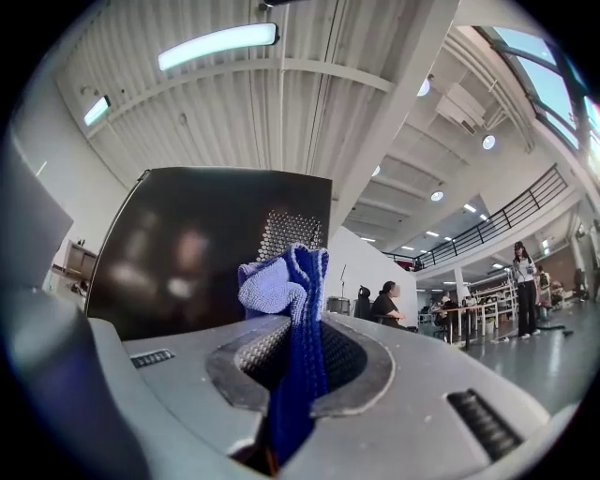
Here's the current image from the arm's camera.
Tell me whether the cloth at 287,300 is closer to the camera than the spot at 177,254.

yep

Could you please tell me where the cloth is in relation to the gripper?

Between the gripper's jaws

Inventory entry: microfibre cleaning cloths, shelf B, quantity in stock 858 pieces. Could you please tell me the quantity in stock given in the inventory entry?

The inventory entry gives a quantity in stock of 858 pieces.

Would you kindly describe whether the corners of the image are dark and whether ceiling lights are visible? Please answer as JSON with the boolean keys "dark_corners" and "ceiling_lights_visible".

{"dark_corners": true, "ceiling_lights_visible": true}

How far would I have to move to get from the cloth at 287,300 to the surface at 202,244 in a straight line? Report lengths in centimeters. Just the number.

10.7

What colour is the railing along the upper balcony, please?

The railing along the upper balcony is black.

